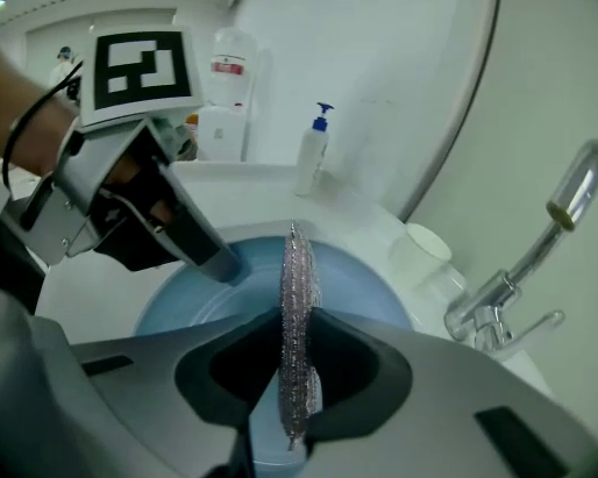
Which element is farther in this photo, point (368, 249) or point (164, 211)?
point (368, 249)

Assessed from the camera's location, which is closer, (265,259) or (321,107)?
(265,259)

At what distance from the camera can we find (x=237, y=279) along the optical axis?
15.2 cm

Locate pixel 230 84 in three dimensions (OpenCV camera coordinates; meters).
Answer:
(-0.392, -0.866, 0.738)

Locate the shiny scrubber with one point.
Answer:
(296, 271)

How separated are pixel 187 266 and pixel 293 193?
0.969 feet

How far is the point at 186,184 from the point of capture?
0.31 meters

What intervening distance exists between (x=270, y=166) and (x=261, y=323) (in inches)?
15.96

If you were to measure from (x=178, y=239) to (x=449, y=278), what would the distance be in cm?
34.7

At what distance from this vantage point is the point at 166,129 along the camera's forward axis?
78 millimetres

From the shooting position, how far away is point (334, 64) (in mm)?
339

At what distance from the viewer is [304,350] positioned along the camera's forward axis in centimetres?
9.9

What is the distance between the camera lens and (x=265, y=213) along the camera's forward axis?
30.8 centimetres

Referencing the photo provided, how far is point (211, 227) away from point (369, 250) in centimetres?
24.8

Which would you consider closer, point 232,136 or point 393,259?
point 393,259

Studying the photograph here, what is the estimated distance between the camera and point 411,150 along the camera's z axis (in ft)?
0.93

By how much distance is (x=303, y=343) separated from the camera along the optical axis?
9.9 centimetres

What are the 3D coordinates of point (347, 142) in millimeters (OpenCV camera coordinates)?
(116, -229, 373)
